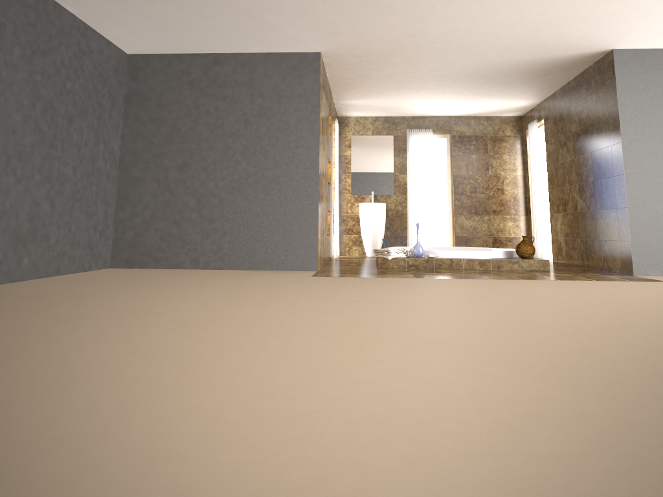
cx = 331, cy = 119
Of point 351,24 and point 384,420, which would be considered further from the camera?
point 351,24

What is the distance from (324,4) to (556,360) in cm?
385

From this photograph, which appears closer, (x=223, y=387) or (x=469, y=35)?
(x=223, y=387)

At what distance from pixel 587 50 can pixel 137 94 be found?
17.3 ft

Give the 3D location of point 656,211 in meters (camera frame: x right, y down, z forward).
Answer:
(3.49, 0.98, 6.01)

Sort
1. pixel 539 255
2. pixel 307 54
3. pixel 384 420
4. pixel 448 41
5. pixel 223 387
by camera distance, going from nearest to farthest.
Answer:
pixel 384 420
pixel 223 387
pixel 448 41
pixel 307 54
pixel 539 255

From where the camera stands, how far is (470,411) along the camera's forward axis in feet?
4.64

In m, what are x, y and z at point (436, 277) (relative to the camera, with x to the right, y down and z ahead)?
(1.03, 1.54, 5.46)

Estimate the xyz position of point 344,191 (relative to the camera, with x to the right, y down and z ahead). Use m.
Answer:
(0.24, 1.28, 10.06)

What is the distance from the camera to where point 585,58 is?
6739 mm

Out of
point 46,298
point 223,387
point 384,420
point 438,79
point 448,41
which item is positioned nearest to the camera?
point 384,420

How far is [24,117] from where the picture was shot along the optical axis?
4.70 metres

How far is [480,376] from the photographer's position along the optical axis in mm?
1763

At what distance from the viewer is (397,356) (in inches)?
80.0

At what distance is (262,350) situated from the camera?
2.11 metres

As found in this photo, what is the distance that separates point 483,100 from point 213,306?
21.7 ft

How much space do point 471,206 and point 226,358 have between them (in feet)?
27.6

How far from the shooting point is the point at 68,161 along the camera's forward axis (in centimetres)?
540

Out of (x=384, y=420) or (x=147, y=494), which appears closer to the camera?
(x=147, y=494)

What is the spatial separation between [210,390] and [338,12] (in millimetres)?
4230

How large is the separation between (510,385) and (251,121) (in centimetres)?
509

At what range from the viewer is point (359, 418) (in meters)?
1.36

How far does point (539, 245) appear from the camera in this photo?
893 cm
